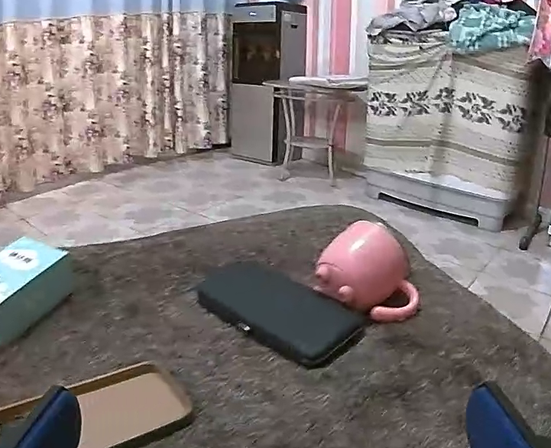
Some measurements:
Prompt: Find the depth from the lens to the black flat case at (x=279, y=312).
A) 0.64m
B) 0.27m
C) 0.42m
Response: C) 0.42m

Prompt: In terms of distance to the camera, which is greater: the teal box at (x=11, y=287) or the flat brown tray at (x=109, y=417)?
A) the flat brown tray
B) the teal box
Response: B) the teal box

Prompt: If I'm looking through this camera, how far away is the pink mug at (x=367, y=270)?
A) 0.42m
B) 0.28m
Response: A) 0.42m

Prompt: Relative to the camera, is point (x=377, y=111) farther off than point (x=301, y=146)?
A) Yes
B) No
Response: B) No

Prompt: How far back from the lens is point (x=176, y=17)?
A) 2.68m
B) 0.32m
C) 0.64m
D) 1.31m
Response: A) 2.68m

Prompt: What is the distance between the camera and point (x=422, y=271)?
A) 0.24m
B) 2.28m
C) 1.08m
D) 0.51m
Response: D) 0.51m

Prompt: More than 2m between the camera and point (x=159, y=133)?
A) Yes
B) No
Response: A) Yes

